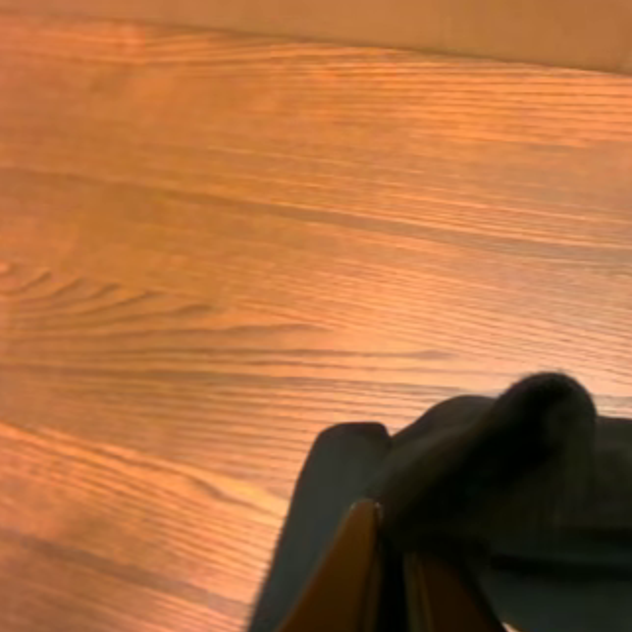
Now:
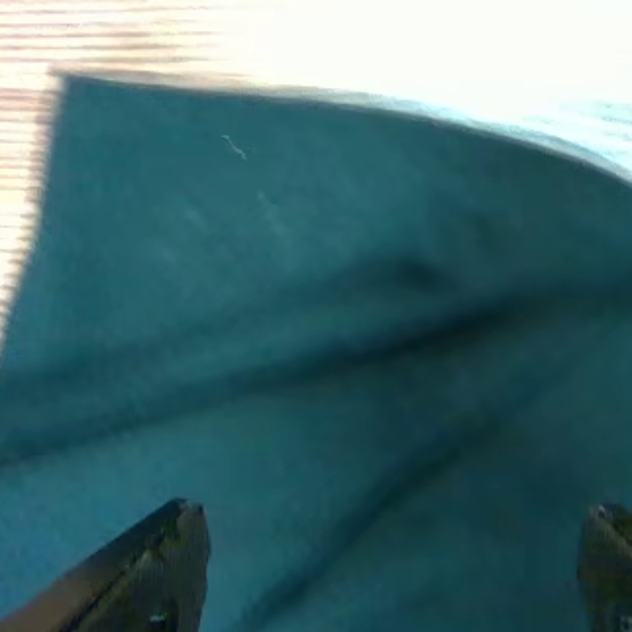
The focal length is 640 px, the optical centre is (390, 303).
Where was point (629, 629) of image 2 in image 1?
on the gripper
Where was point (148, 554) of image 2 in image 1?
on the gripper
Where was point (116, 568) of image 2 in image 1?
on the gripper
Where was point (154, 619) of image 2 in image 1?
on the gripper
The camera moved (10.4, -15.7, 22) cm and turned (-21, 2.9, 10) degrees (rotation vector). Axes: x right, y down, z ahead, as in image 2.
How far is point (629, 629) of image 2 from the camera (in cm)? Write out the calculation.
Same point in image 1: it moves with the camera, so can't triangulate
Depth by eye ≈ 7.9 cm
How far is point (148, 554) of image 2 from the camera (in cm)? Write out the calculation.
Same point in image 1: it moves with the camera, so can't triangulate
Depth by eye ≈ 7.6 cm
